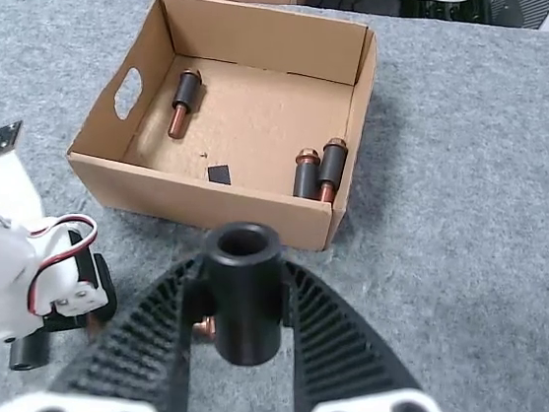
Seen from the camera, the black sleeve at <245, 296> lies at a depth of 12 centimetres.
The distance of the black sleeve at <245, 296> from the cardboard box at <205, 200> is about 19 centimetres.
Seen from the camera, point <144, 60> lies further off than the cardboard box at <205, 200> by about 8 centimetres.
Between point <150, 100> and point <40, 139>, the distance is 10 centimetres.
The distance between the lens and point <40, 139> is 40 centimetres.
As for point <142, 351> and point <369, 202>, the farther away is point <369, 202>.
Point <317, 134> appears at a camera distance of 39 centimetres.
